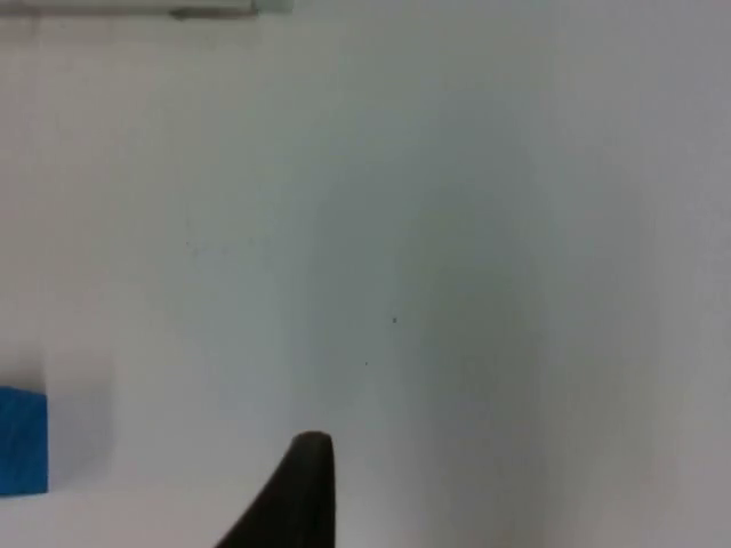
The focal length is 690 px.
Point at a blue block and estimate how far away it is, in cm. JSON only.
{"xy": [22, 440], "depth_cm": 33.1}
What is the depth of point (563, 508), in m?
0.340
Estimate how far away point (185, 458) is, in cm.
35.2
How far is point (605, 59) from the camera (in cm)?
40.2
